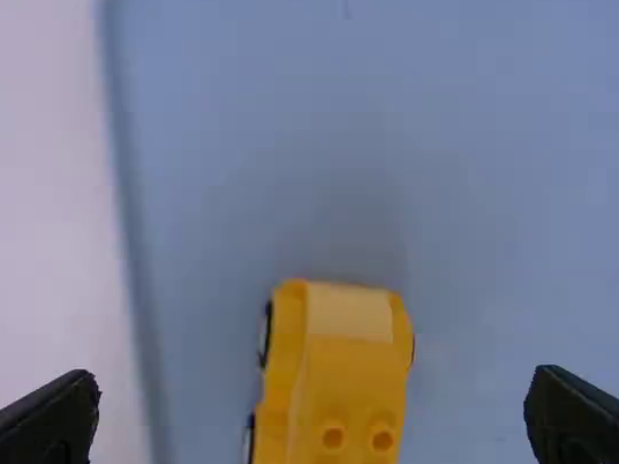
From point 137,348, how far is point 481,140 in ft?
0.63

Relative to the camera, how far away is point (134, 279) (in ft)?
0.66

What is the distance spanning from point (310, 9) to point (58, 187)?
138 millimetres

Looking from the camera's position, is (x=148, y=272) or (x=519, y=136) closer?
(x=148, y=272)

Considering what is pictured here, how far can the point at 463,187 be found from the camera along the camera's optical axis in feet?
0.73

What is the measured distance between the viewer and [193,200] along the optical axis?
202 millimetres

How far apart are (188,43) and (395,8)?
9.9cm

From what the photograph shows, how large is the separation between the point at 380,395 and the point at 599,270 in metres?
0.16

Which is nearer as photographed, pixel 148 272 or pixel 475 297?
pixel 148 272

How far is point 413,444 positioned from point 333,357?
0.10 m

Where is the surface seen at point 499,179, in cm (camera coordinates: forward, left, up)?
(22.6, -9.6, 2.6)

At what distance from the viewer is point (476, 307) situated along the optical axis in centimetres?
22.6

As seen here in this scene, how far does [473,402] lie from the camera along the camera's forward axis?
227 millimetres

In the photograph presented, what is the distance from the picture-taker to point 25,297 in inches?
7.68

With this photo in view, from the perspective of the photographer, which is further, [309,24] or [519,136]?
[519,136]

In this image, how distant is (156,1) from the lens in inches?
7.73

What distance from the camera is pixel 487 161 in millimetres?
225

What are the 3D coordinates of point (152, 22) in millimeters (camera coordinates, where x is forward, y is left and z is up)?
(197, 69, 92)

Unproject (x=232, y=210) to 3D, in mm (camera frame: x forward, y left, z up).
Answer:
(205, 35, 10)

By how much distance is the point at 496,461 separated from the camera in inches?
9.02

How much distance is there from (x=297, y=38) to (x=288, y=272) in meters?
0.11
